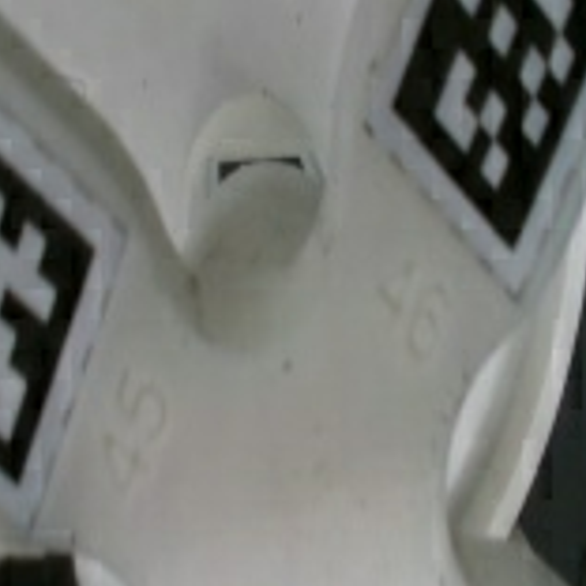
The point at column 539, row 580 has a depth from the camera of 3 in.
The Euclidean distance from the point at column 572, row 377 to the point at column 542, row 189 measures 6 in.
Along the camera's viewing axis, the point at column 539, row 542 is 9 in out.
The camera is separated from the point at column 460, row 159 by 3 in.
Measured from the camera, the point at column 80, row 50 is 6 in away.
